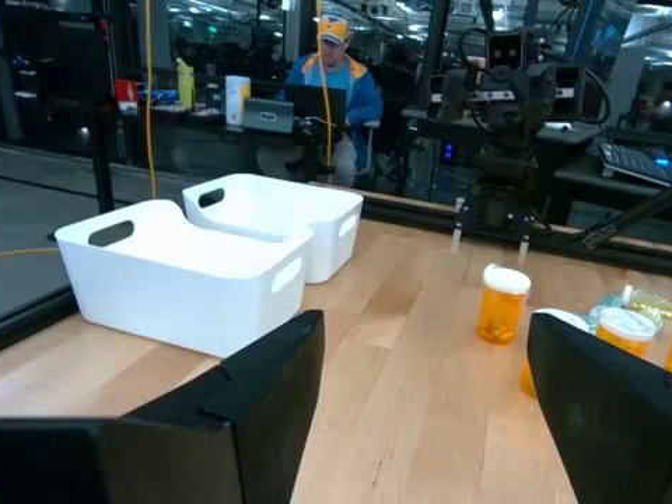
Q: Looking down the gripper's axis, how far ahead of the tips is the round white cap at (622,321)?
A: 0.247 metres
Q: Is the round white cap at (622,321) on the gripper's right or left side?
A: Right
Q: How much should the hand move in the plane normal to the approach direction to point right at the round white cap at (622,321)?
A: 0.189 metres right, then 0.128 metres down
